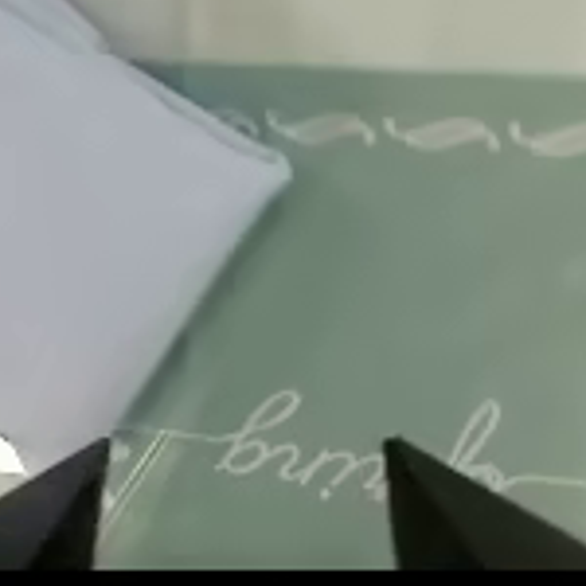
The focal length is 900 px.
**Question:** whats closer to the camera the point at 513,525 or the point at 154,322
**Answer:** The point at 513,525.

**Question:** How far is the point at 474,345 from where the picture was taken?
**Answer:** 0.283 m.

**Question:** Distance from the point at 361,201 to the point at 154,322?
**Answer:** 0.081 m.

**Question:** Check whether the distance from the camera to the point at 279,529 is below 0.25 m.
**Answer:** No.

